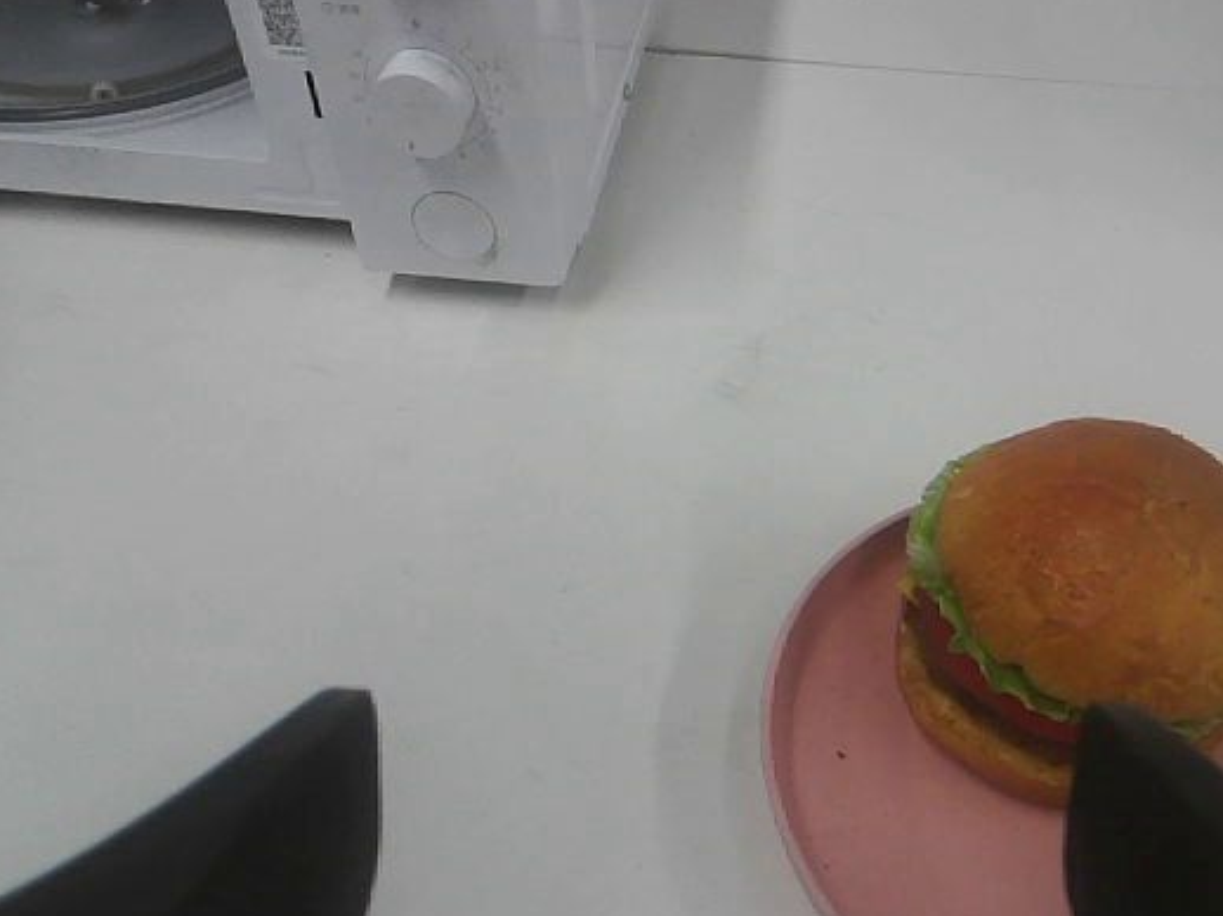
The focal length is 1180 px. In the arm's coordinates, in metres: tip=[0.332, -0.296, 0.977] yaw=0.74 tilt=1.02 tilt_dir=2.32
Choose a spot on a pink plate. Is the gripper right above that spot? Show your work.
Pink plate: at (926, 895)
Where the gripper would land: below the image
Gap right in the image ≈ 0.059 m
Gap up in the image ≈ 0.064 m
Image right, in the arm's axes = (cos(yaw), sin(yaw)) = (cos(0.74), sin(0.74)) = (0.738, 0.674)
Image up, in the arm's axes = (-sin(yaw), cos(yaw)) = (-0.674, 0.738)
Move = gap right * image right + gap up * image up = 0.059 * (0.738, 0.674) + 0.064 * (-0.674, 0.738) = (0.000, 0.087) m
Goal = tip + move = (0.332, -0.296) + (0.000, 0.087) = (0.332, -0.209) m
Distance to move = sqrt(0.000^2 + 0.087^2) = 0.087 m
Lined up (within 0.02 m)? 0.087 >= 0.02, so no
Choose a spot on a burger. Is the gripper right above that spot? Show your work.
Burger: at (1096, 598)
Where the gripper would land: below the image
Gap right in the image ≈ 0.099 m
Gap up in the image ≈ 0.118 m
Image right, in the arm's axes = (cos(yaw), sin(yaw)) = (cos(0.74), sin(0.74)) = (0.738, 0.674)
Image up, in the arm's axes = (-sin(yaw), cos(yaw)) = (-0.674, 0.738)
Move = gap right * image right + gap up * image up = 0.099 * (0.738, 0.674) + 0.118 * (-0.674, 0.738) = (-0.006, 0.154) m
Goal = tip + move = (0.332, -0.296) + (-0.006, 0.154) = (0.326, -0.142) m
Distance to move = sqrt((-0.006)^2 + 0.154^2) = 0.154 m
Lined up (within 0.02 m)? 0.154 >= 0.02, so no
